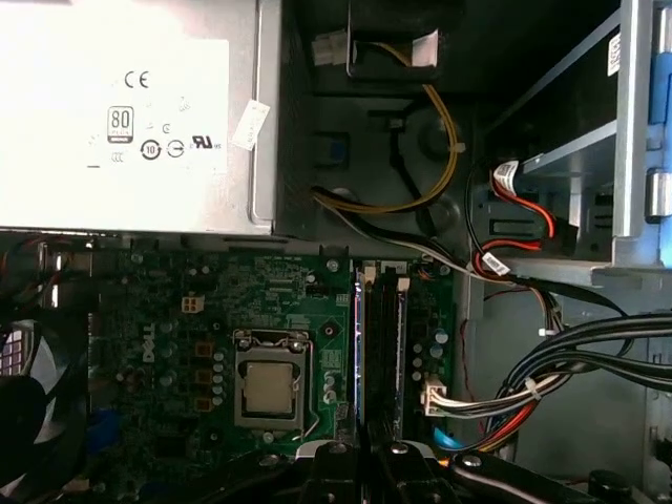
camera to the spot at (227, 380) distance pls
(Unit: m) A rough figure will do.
0.28m
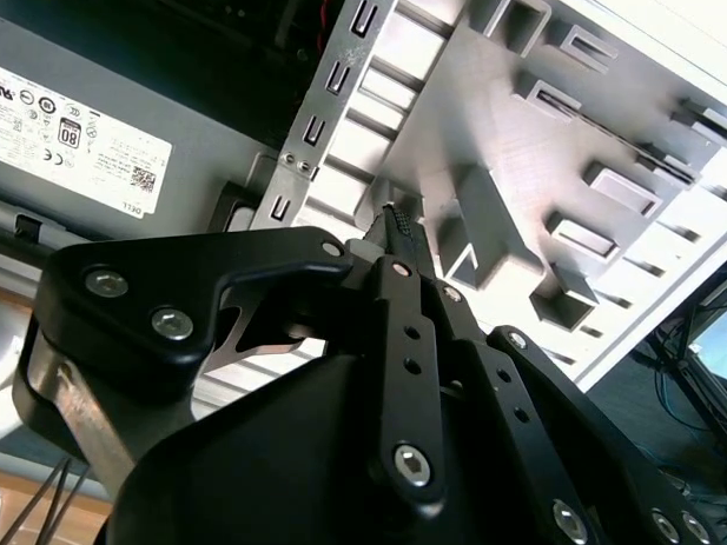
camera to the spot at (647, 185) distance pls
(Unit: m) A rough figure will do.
0.36m
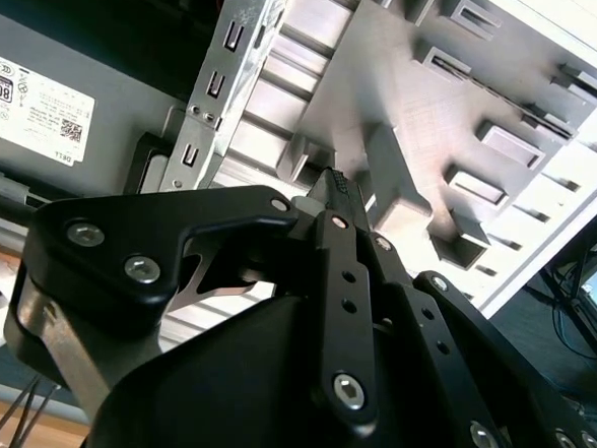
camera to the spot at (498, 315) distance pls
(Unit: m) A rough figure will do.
1.49m
